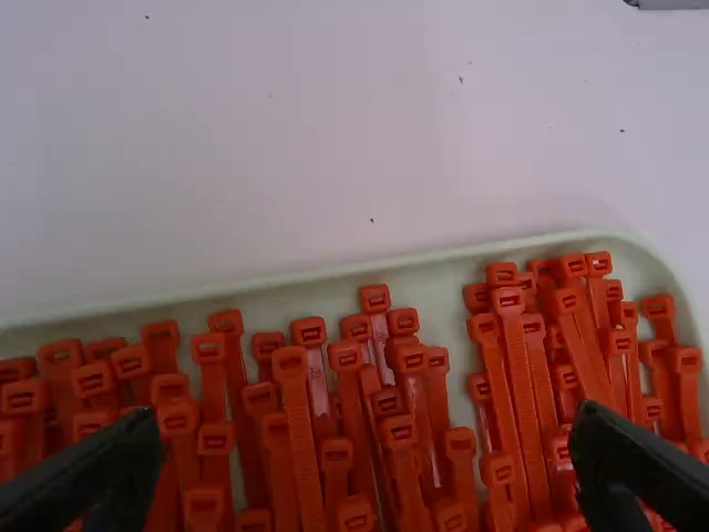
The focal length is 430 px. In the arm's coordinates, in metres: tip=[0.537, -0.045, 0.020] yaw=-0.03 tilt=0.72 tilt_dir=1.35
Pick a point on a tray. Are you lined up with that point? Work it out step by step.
Tray: pixel (424, 282)
Where the gripper would land if it went straight down: (348, 416)
Offset right in the image ≈ 0.026 m
Offset up in the image ≈ 0.042 m
Image right, in the arm's axes = (cos(yaw), sin(yaw)) = (cos(-0.03), sin(-0.03)) = (1.000, -0.030)
Image up, in the arm's axes = (-sin(yaw), cos(yaw)) = (0.030, 1.000)
Move = offset right × image right + offset up × image up = 0.026 × (1.000, -0.030) + 0.042 × (0.030, 1.000) = (0.027, 0.041) m
Target = tip + move = (0.537, -0.045) + (0.027, 0.041) = (0.564, -0.004) m
Length of the move = √(0.027² + 0.041²) = 0.049 m
Lined up (within 0.02 m)? 0.049 ≥ 0.02, so no
